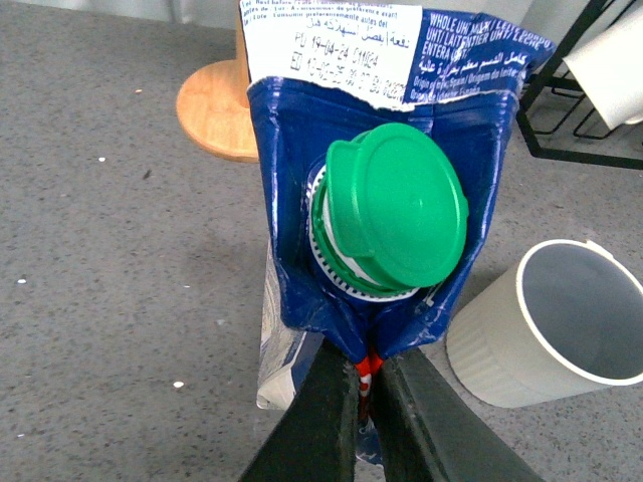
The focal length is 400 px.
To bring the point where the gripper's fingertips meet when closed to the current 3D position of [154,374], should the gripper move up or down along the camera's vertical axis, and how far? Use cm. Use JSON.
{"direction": "down", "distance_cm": 5.8}

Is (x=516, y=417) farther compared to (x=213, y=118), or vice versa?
(x=213, y=118)

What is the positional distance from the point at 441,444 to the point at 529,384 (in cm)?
19.0

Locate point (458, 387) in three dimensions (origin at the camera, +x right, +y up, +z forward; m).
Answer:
(0.094, -0.095, 0.273)

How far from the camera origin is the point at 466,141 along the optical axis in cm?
8.8

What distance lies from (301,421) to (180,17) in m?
0.488

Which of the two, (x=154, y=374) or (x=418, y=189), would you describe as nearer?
(x=418, y=189)

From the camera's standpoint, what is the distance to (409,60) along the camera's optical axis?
3.68 inches

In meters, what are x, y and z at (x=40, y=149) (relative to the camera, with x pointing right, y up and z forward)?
(-0.224, 0.079, 0.318)

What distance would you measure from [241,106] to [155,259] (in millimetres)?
166

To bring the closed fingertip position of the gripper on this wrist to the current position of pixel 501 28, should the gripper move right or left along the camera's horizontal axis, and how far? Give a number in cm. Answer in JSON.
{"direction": "right", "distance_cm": 2.9}

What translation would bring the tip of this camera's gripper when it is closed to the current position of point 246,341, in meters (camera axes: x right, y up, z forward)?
(-0.059, -0.043, 0.161)

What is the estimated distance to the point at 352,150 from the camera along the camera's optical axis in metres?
0.071

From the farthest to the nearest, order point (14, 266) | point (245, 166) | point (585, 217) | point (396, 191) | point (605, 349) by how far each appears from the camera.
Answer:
1. point (585, 217)
2. point (245, 166)
3. point (14, 266)
4. point (605, 349)
5. point (396, 191)

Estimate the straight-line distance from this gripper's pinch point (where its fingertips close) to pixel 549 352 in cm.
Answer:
13.5

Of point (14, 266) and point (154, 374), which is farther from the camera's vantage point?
point (14, 266)

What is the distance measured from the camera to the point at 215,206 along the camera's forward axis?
0.317 metres

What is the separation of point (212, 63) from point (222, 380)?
303 mm

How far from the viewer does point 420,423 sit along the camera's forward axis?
0.064 meters

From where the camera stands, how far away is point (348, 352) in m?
0.078

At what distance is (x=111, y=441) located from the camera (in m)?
0.220

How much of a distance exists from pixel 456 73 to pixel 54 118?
362 mm

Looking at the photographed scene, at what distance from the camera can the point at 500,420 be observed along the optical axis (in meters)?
0.266

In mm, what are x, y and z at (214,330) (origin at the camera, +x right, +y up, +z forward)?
(-70, -55, 264)

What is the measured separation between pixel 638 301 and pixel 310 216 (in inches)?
9.08

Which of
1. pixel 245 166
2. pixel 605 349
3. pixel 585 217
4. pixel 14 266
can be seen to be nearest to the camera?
pixel 605 349

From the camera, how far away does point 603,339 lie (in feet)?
0.785
